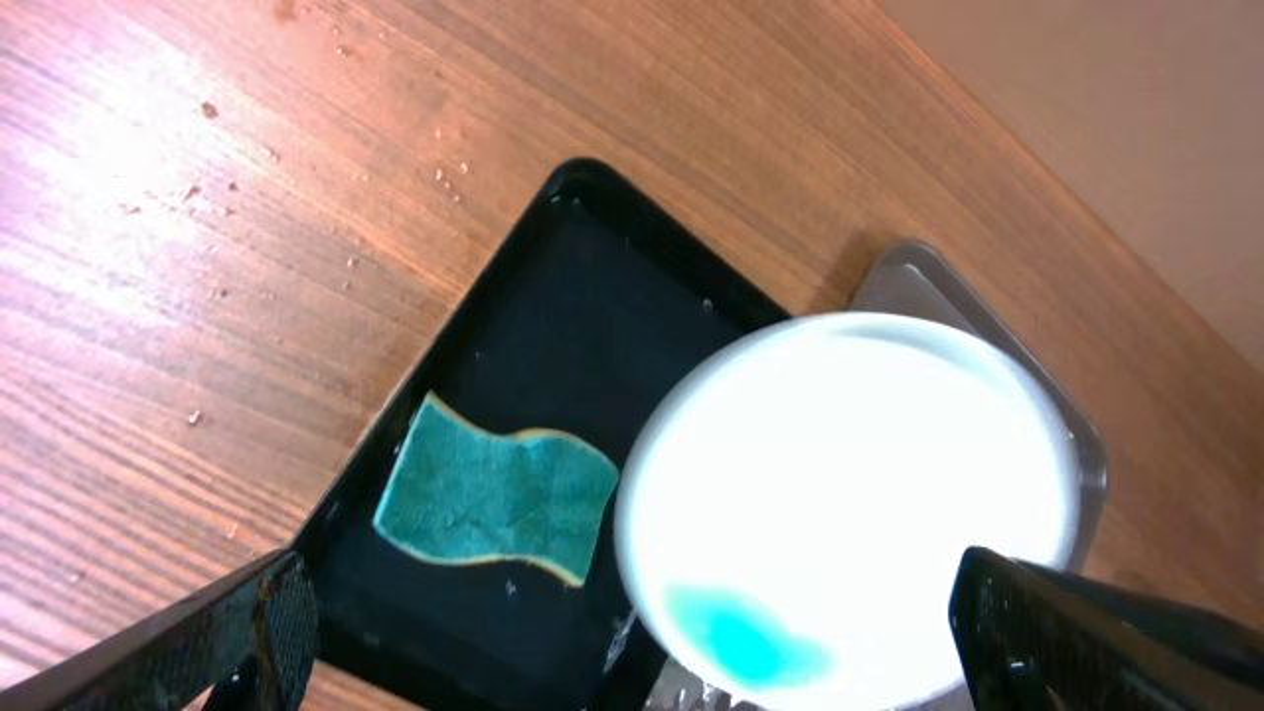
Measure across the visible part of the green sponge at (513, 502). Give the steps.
Actual span: about 10.4 cm
Edges: (395, 467), (599, 528)
Span in the image = sqrt((599 - 395)^2 + (528 - 467)^2) = 213 px
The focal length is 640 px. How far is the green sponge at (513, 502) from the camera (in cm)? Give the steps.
Depth = focal length * actual span / span in the image = 640 * 10.4 / 213 = 31.2 cm
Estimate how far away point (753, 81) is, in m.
0.441
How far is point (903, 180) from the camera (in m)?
0.488
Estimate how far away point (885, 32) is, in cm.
49.9
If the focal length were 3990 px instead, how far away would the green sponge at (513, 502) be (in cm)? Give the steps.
Depth = focal length * actual span / span in the image = 3990 * 10.4 / 213 = 194.8 cm
